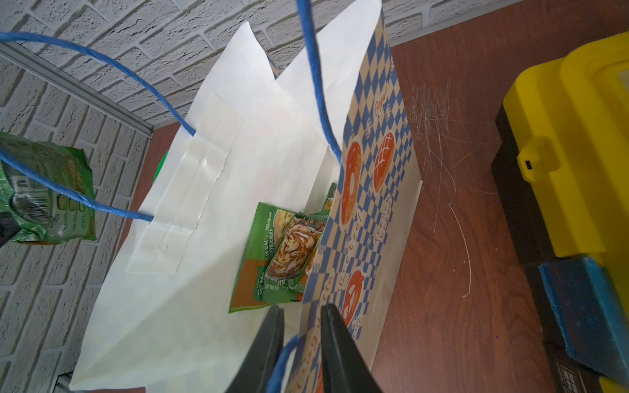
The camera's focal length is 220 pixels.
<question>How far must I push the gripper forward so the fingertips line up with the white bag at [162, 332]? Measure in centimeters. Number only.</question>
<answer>6.1</answer>
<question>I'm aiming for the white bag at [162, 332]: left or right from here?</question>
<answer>left</answer>
